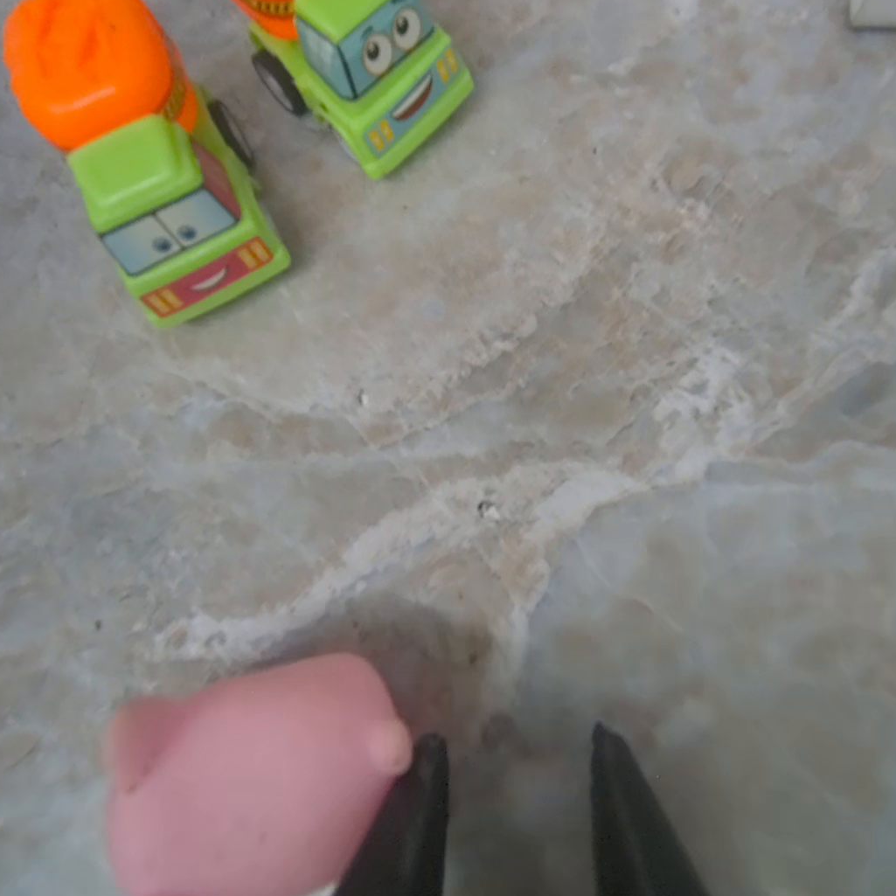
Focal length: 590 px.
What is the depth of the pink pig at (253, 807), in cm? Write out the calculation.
Actual size: about 4.1 cm
Edge pixels: (108, 842), (404, 771)
Size in pixels = sqrt((404 - 108)^2 + (842 - 771)^2) = 304 px
Depth = focal length * actual size / size in pixels = 590 * 4.1 / 304 = 8.0 cm
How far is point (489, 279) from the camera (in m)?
0.122
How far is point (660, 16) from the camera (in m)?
0.133
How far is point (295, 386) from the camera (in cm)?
12.0
